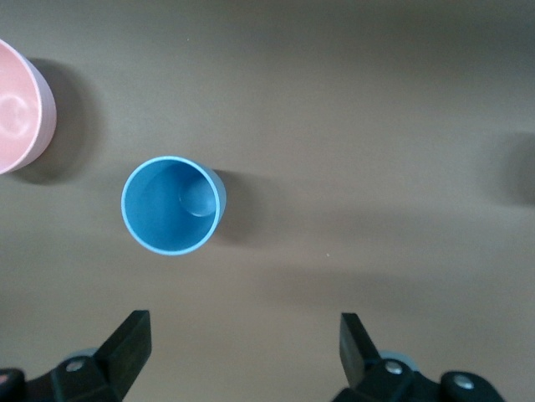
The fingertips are 20 cm off the work surface.
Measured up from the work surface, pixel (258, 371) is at 0 cm.
